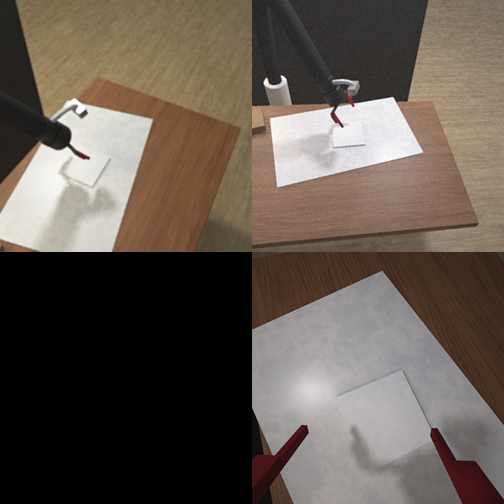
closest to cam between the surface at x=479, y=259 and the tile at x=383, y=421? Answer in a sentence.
It looks like the tile at x=383, y=421 is nearer.
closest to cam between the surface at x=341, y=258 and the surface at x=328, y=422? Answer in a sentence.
It looks like the surface at x=328, y=422 is nearer.
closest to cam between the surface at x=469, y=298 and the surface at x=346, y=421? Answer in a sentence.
It looks like the surface at x=346, y=421 is nearer.
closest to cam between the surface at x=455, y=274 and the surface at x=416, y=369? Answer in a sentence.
It looks like the surface at x=416, y=369 is nearer.
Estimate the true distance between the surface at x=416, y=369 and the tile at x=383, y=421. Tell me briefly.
roughly 9.6cm
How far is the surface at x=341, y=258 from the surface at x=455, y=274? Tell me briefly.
Around 23.6cm.
